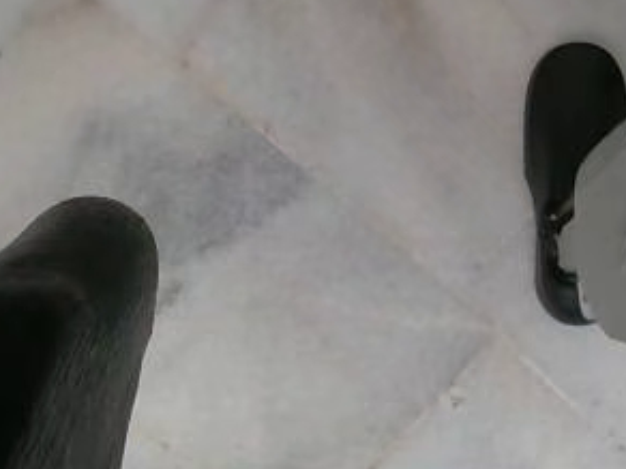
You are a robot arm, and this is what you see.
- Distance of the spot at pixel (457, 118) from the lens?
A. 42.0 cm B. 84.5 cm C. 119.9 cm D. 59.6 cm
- D
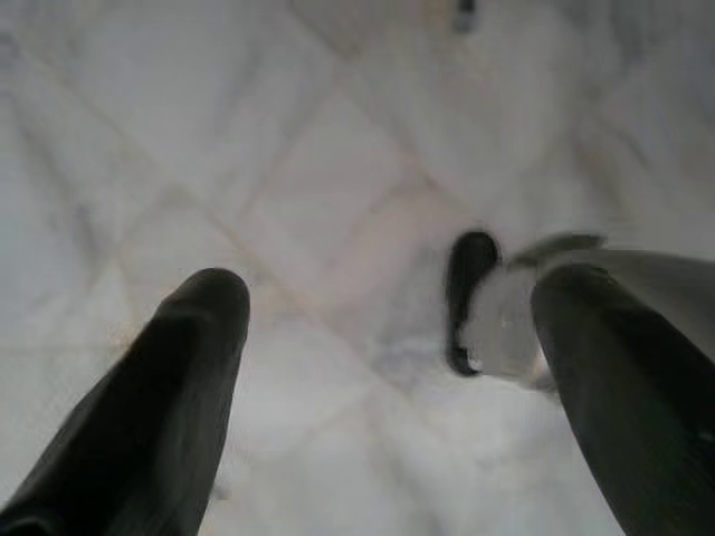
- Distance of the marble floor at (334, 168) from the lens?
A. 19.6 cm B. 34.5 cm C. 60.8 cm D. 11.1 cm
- C
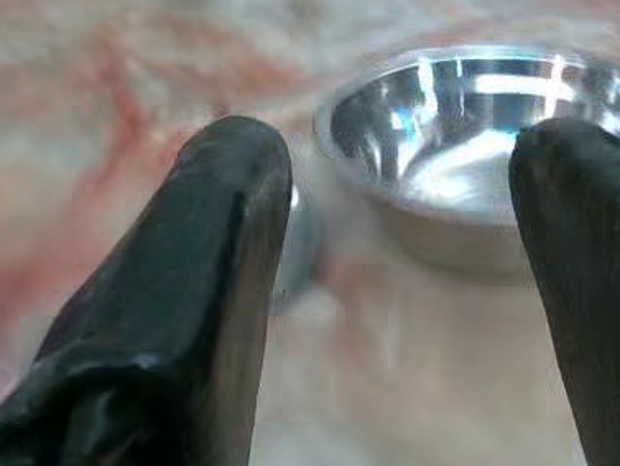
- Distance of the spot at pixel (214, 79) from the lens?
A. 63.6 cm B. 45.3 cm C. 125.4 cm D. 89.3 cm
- B
